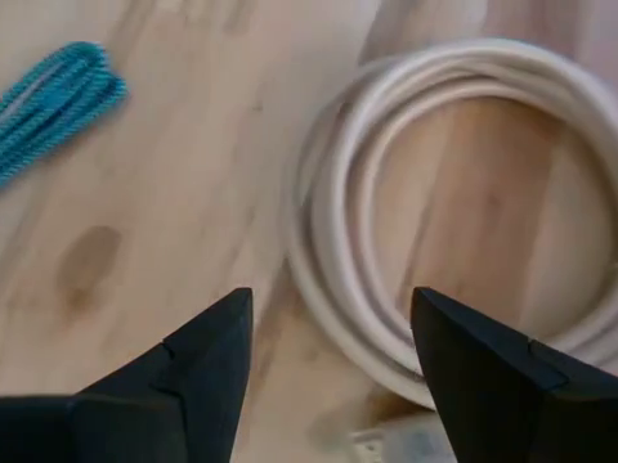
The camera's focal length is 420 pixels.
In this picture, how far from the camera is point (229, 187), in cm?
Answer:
I'd say 15.9 cm.
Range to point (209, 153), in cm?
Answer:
It's 16.1 cm away.
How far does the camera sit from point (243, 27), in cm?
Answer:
Somewhere near 17.5 cm.
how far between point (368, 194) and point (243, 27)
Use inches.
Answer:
It comes to 3.5 in.
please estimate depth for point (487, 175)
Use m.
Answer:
Its depth is about 0.166 m.
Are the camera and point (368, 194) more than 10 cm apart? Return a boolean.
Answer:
True
